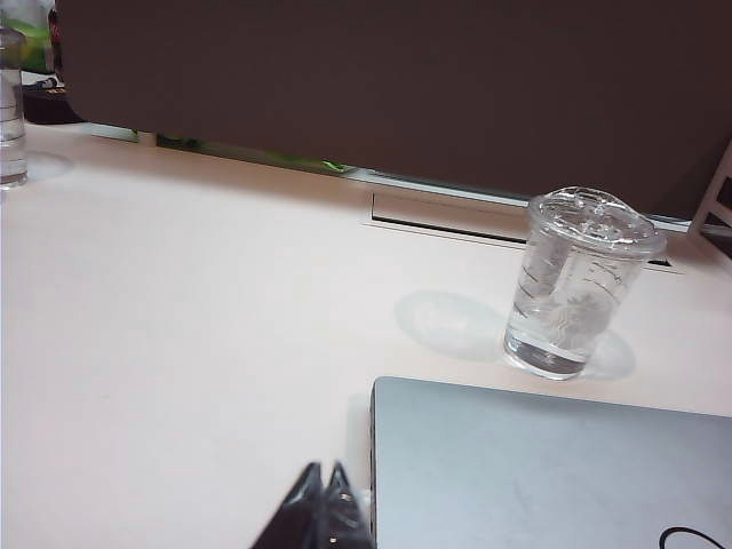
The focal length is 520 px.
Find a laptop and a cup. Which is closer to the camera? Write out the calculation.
Laptop: at (548, 470), depth: about 29.3 cm
Cup: at (577, 284), depth: about 35.1 cm
Comparison: 29.3 < 35.1
Closer: laptop
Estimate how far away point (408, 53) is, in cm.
63.6
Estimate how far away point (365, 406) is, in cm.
34.0
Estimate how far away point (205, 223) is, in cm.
53.5
